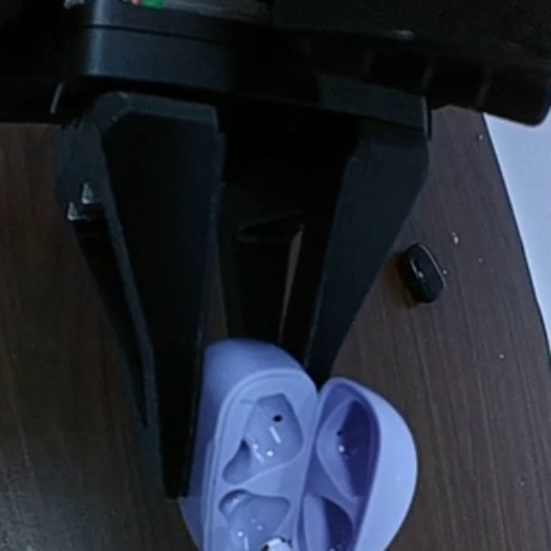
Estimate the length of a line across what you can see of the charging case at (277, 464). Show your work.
Real size ≈ 4.1 cm
Edge pixels: (196, 448), (413, 491)
Size in the image = sqrt((413 - 196)^2 + (491 - 448)^2) = 221 px
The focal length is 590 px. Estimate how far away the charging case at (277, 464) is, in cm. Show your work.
Distance from the camera = focal length * real size / size in the image = 590 * 4.1 / 221 = 10.9 cm
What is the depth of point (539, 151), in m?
0.724
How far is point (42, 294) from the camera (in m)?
0.310
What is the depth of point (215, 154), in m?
0.088
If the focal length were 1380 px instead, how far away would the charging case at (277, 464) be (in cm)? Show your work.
Distance from the camera = focal length * real size / size in the image = 1380 * 4.1 / 221 = 25.6 cm
